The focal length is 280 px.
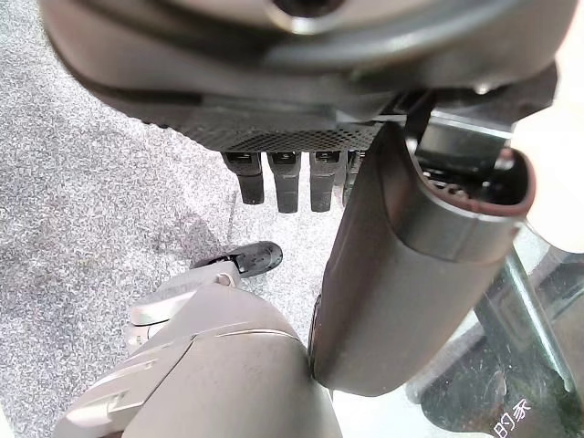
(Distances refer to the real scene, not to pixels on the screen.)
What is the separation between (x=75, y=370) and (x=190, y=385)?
57.7cm

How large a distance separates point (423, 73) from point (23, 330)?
700 millimetres

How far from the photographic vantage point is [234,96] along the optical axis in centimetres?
5.2

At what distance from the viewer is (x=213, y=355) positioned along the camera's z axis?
112mm

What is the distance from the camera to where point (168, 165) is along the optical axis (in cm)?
56.6

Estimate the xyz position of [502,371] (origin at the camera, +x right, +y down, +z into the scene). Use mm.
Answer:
(255, 180, 351)

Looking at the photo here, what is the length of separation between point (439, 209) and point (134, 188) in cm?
61.9

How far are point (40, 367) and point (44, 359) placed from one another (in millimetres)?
13

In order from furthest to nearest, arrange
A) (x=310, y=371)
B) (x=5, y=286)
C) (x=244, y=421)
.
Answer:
1. (x=5, y=286)
2. (x=310, y=371)
3. (x=244, y=421)

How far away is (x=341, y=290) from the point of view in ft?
0.223

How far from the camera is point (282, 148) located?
100 mm

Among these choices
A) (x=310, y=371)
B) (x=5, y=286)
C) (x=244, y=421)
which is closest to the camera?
(x=244, y=421)

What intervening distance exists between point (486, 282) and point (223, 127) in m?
0.068

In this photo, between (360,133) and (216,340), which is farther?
(216,340)

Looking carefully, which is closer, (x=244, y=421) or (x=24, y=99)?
(x=244, y=421)

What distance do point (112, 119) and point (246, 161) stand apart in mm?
577

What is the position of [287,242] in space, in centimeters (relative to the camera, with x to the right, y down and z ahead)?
(-3.5, 2.5, 61.2)

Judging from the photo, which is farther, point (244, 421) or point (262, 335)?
point (262, 335)

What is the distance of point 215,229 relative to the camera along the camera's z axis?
57.6 centimetres

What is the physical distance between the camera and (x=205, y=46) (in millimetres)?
44

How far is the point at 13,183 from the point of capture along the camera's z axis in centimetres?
49.4

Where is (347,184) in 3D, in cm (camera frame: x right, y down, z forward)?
(2.4, -2.6, 15.0)

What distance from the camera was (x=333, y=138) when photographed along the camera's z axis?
88 mm
